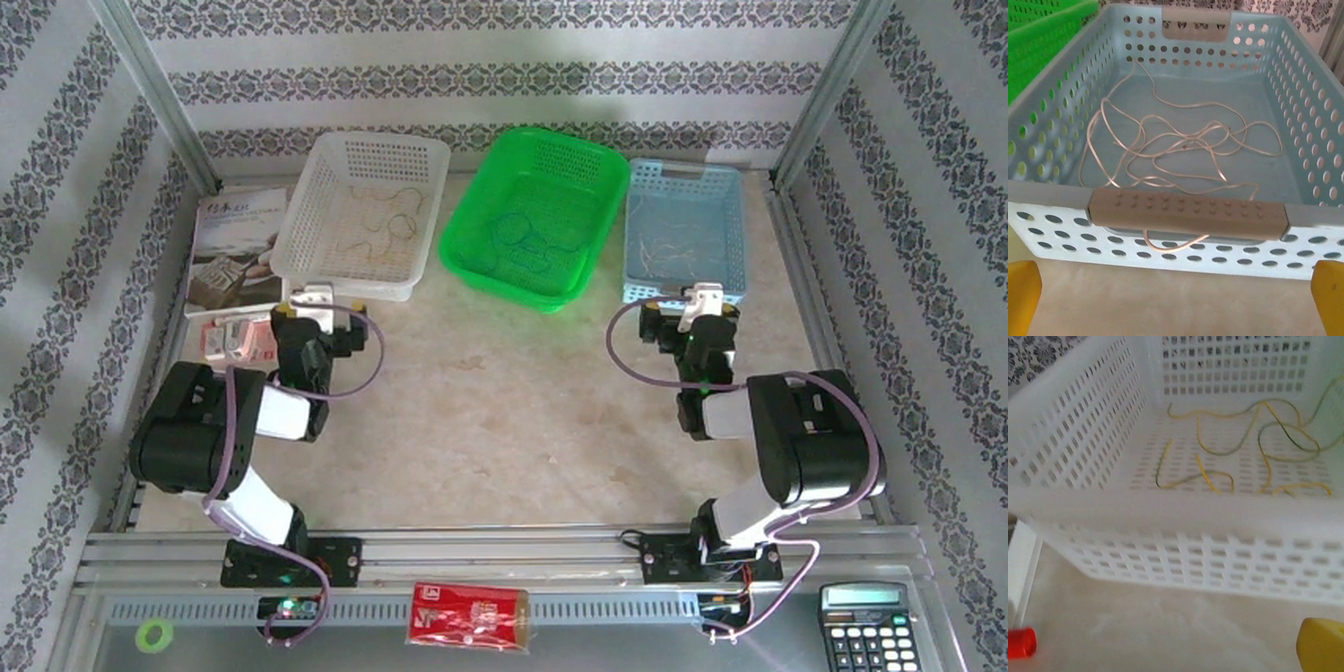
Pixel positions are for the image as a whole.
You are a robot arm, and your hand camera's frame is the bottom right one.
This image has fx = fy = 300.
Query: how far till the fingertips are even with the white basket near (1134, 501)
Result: 23 millimetres.
